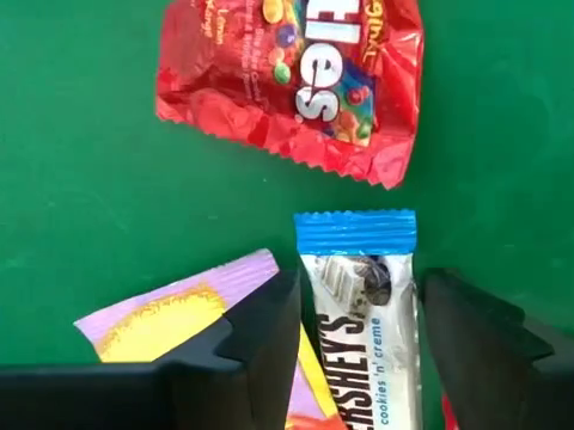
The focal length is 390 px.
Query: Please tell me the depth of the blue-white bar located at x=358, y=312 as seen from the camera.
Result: approx. 99 millimetres
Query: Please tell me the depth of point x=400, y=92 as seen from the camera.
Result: approx. 80 millimetres
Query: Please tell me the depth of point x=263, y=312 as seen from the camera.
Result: approx. 75 millimetres
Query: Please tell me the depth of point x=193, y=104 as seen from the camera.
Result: approx. 99 millimetres
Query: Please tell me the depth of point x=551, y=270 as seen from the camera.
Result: approx. 87 millimetres
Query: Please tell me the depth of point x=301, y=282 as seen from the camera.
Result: approx. 110 millimetres
